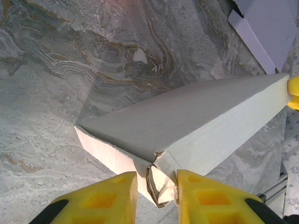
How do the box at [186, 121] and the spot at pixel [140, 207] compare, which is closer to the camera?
box at [186, 121]
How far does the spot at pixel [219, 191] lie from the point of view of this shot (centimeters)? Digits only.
6.9
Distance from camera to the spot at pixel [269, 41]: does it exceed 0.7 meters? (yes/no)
No.
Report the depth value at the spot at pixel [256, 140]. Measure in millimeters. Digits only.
468
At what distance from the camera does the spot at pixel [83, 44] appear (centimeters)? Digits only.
18.6
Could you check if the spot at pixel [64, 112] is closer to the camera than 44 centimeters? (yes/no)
Yes.
